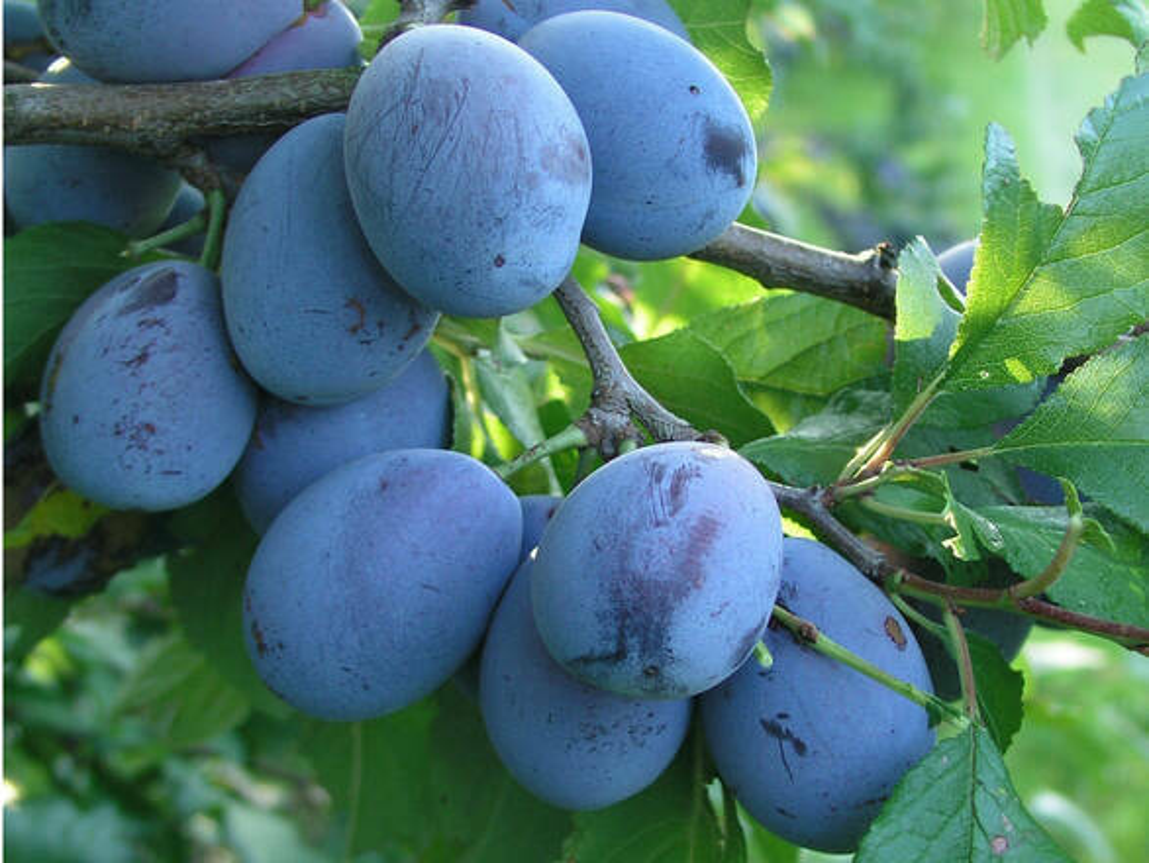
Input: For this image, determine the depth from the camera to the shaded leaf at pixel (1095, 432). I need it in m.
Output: The distance from the camera to the shaded leaf at pixel (1095, 432) is 0.286m.
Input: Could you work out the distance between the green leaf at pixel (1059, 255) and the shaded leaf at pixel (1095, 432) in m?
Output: The segment joining the green leaf at pixel (1059, 255) and the shaded leaf at pixel (1095, 432) has a length of 0.028m.
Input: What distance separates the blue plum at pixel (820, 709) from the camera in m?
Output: Measured from the camera, the blue plum at pixel (820, 709) is 0.273m away.
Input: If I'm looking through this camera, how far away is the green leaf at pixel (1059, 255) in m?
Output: From the lens, the green leaf at pixel (1059, 255) is about 0.284m away.
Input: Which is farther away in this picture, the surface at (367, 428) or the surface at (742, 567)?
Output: Of the surface at (367, 428) and the surface at (742, 567), the one farther from the camera is the surface at (367, 428).
